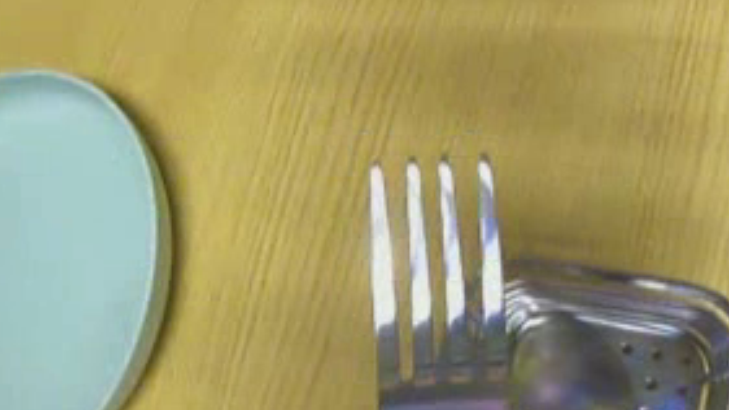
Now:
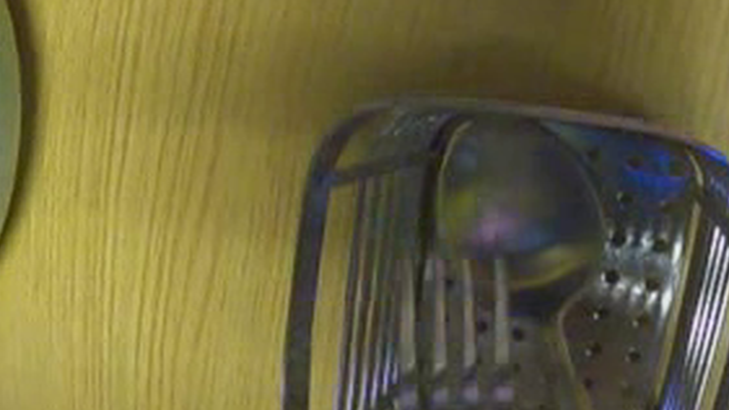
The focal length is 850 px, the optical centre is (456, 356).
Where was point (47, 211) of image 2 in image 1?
[174, 378]
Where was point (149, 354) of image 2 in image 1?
out of view
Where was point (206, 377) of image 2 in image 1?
out of view
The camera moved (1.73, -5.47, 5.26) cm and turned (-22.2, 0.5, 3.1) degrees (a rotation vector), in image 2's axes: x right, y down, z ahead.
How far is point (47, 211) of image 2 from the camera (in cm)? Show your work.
Match in image 1: (174, 378)
Lens distortion: too large to triangulate
Estimated depth ≈ 26.7 cm
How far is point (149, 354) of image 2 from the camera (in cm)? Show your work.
Match in image 1: out of view, so can't triangulate
Estimated depth ≈ 27.5 cm
